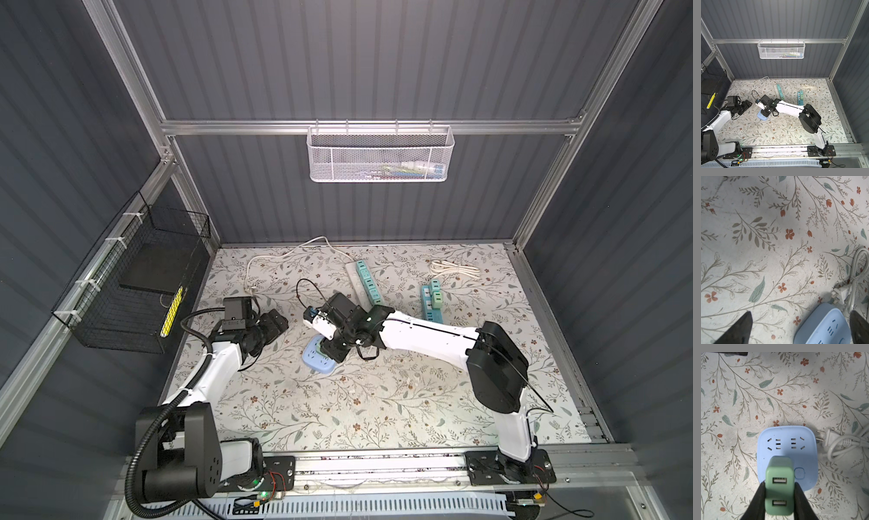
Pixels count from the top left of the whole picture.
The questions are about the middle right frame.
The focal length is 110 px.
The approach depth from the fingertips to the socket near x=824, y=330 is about 5 centimetres.
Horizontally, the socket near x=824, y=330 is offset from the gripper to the right.
